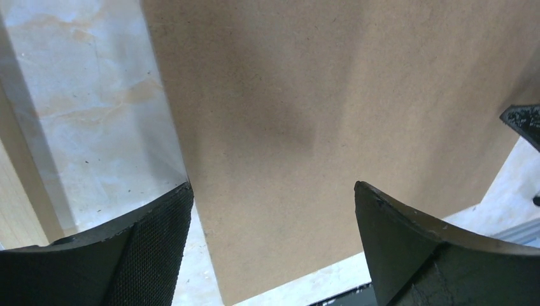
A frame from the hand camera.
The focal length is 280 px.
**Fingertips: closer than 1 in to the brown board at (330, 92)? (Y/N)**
N.

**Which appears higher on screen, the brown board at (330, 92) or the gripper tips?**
The brown board at (330, 92).

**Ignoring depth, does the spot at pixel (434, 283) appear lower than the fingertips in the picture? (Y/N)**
Y.

